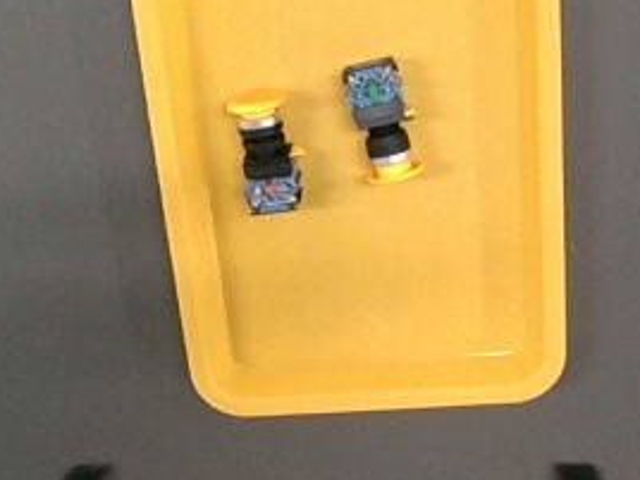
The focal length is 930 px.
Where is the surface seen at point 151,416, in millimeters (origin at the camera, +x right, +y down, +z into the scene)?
(-128, 134, 723)

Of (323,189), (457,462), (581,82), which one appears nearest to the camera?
(581,82)

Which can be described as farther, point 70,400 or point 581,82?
point 70,400

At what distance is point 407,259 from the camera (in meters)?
0.66

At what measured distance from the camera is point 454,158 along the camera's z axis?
62.8cm

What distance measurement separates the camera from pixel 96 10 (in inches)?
24.27

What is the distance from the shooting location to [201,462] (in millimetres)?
734

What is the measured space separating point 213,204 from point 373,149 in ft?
0.42

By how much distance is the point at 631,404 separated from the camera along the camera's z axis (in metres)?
0.68

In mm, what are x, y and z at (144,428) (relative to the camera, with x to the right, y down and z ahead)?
(-134, 144, 728)

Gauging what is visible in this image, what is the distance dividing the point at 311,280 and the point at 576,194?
0.645 ft

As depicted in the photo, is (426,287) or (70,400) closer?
(426,287)

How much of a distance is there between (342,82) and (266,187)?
3.42 inches

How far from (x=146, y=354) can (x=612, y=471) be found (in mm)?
364

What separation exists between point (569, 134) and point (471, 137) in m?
0.07

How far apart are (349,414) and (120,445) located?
0.18 metres

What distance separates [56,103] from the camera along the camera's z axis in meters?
0.64

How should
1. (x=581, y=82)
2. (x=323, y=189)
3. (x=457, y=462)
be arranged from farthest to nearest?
(x=457, y=462), (x=323, y=189), (x=581, y=82)

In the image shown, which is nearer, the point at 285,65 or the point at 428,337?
the point at 285,65

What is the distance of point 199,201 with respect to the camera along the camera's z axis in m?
0.64

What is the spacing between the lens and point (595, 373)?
67.7 cm

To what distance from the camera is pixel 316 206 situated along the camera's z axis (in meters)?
0.65

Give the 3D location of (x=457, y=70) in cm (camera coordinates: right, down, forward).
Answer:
(9.1, -11.3, 60.5)
